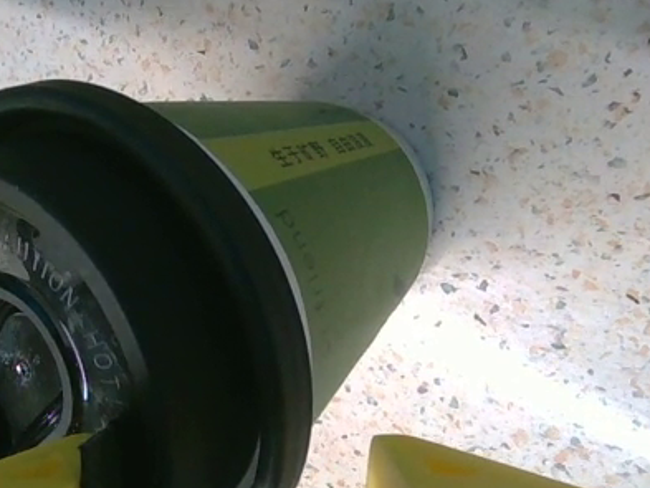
The side-to-side move that centers the gripper on the black lid at <78, 336> is 2 centimeters left.
In camera coordinates, the black lid at <78, 336> has a depth of 9 centimeters.
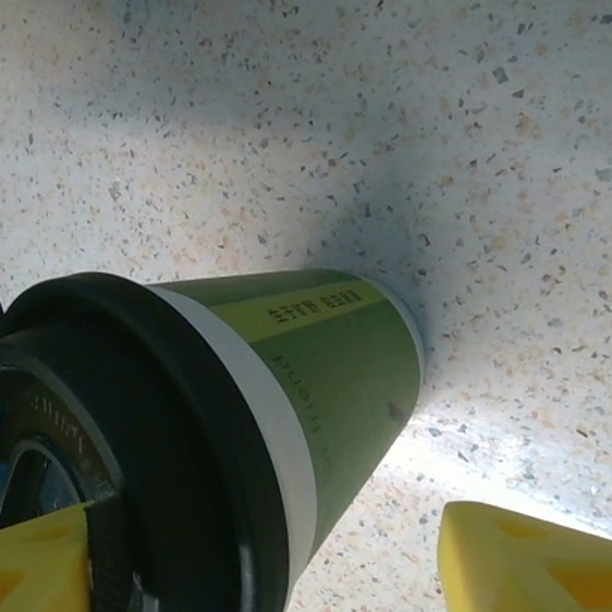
The side-to-side move that centers the gripper on the black lid at <144, 398> is 2 centimeters left.
In camera coordinates, the black lid at <144, 398> has a depth of 10 centimeters.
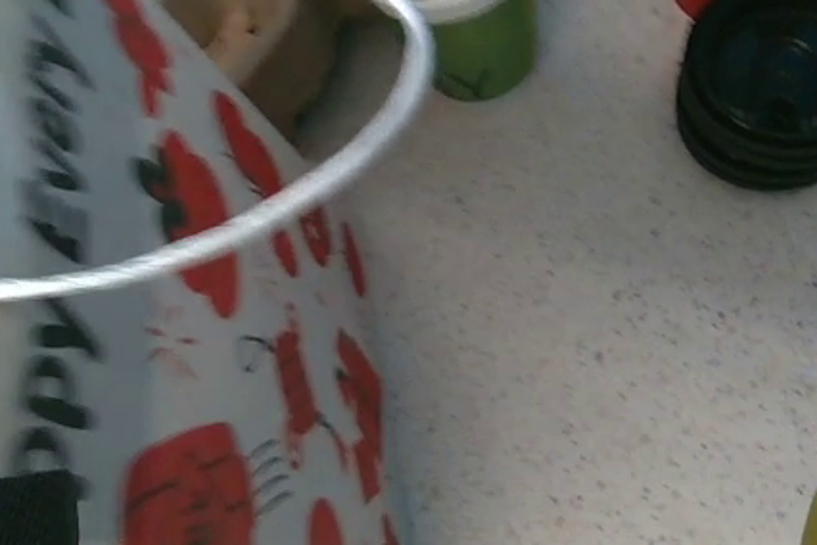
The side-to-side move that centers the gripper on the paper bag at <244, 407> is 5 centimeters left.
In camera coordinates, the paper bag at <244, 407> has a depth of 21 centimeters.
